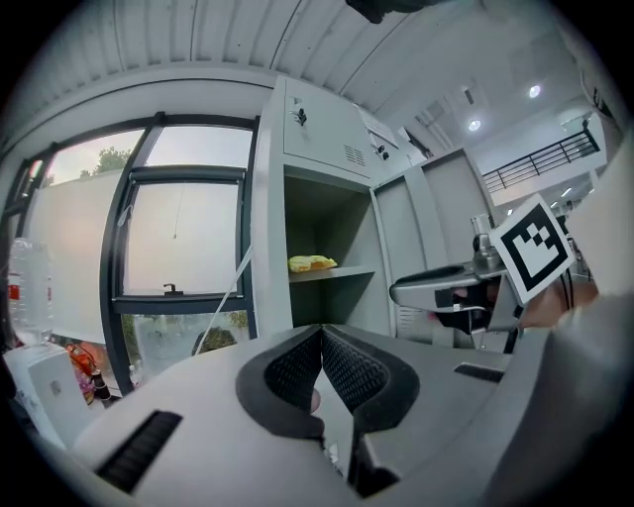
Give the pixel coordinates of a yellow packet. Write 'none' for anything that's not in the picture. (311,262)
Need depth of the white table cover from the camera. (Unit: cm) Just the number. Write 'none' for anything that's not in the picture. none
